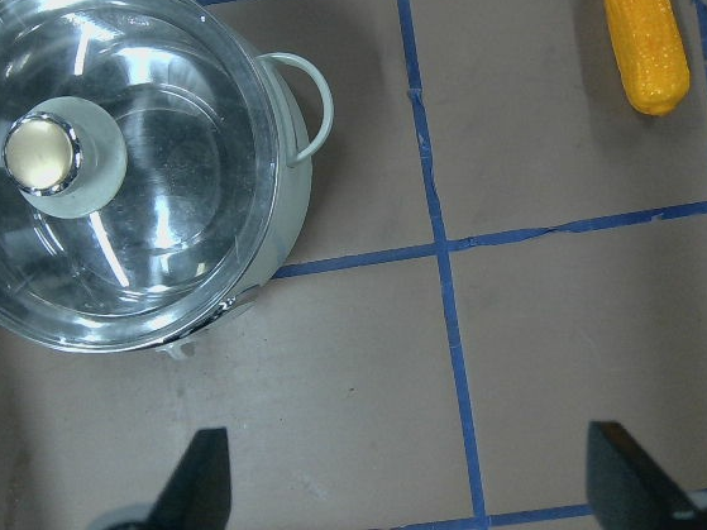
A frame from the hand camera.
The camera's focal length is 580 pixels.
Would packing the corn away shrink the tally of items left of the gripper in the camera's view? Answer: No
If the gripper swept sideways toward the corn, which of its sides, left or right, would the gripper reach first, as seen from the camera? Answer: Left
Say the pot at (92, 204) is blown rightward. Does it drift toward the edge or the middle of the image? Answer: The middle
